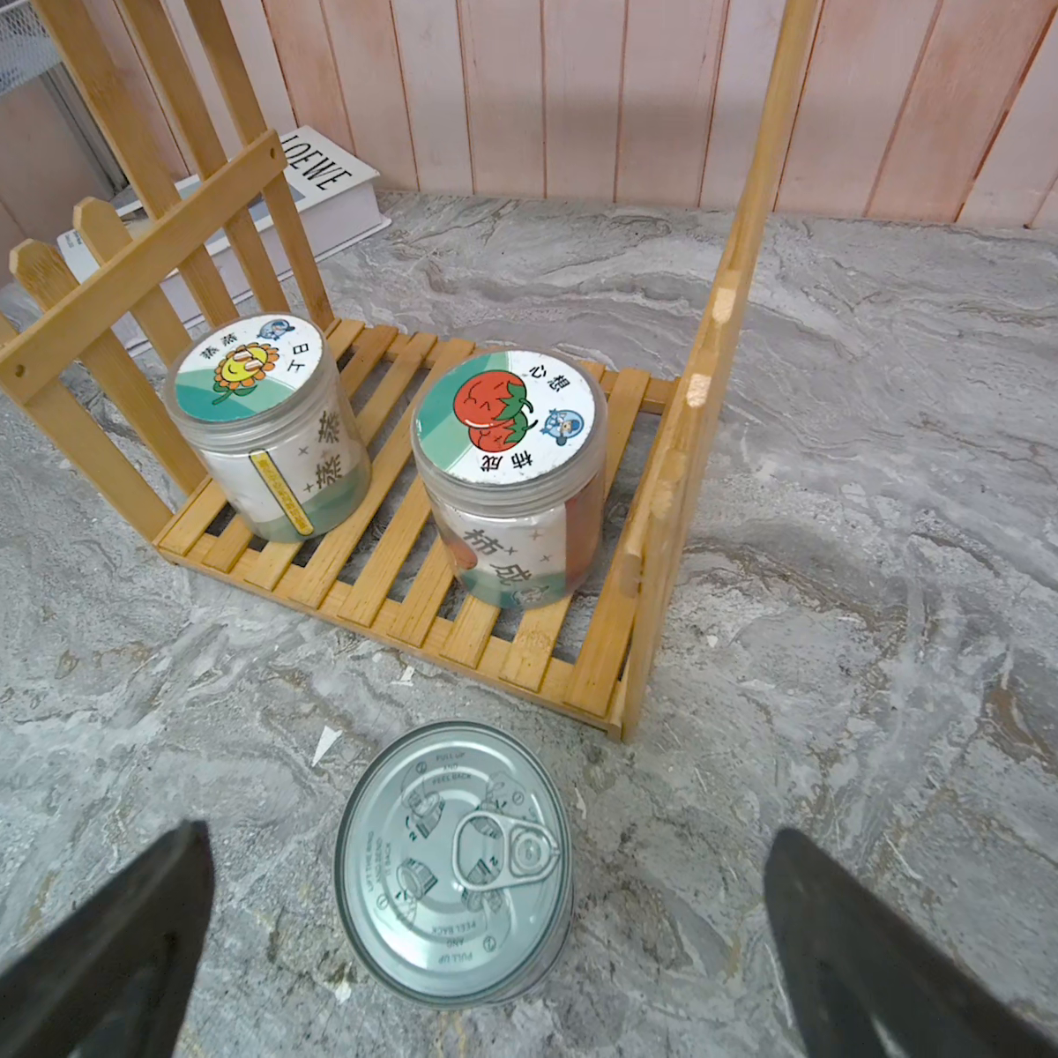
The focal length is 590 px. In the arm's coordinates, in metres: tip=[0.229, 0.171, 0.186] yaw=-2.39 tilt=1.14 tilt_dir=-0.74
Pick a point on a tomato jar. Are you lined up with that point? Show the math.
Tomato jar: pixel (511, 420)
Where the gripper would land if lowered vertically: (542, 933)
Gap right in the image ≈ -0.001 m
Gap up in the image ≈ 0.167 m
Image right, in the arm's axes = (cos(yaw), sin(yaw)) = (cos(-2.39), sin(-2.39)) = (-0.731, -0.683)
Image up, in the arm's axes = (-sin(yaw), cos(yaw)) = (0.683, -0.731)
Move = gap right × image right + gap up × image up = -0.001 × (-0.731, -0.683) + 0.167 × (0.683, -0.731) = (0.115, -0.121) m
Goal = tip + move = (0.229, 0.171) + (0.115, -0.121) = (0.344, 0.050) m
Distance to move = √(0.115² + (-0.121)²) = 0.167 m
Lined up (within 0.02 m)? 0.167 ≥ 0.02, so no
